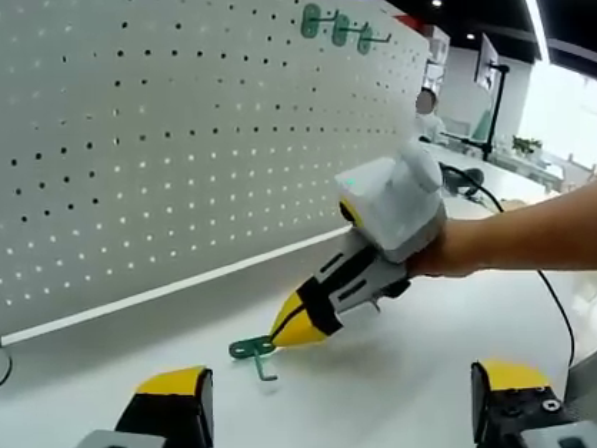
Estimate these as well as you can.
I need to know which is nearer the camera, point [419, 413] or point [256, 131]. Of point [419, 413] and point [256, 131], the shallower in depth is point [419, 413].
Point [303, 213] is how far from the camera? The photo places point [303, 213] at a depth of 0.432 m.
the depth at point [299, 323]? In camera coordinates, point [299, 323] has a depth of 0.244 m.
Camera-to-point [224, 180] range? As far as I can tell, point [224, 180] is 0.324 m from the camera.
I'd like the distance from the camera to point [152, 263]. The photo places point [152, 263] at a depth of 0.301 m.
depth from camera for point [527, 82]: Along the camera's viewing axis, point [527, 82] is 3.805 m out.
